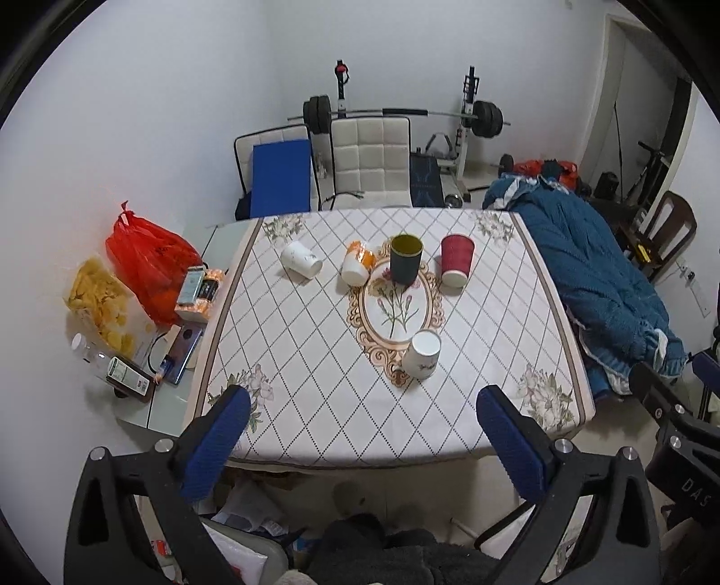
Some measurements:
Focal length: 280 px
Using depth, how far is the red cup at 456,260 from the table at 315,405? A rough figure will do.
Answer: 17 in
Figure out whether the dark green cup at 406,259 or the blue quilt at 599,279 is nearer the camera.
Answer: the dark green cup
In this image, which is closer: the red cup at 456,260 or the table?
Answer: the table
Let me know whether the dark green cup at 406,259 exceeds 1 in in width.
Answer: yes
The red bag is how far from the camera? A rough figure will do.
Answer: 21 in
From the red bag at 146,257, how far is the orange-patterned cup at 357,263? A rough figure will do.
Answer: 21 in
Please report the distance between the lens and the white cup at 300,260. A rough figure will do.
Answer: 25 in
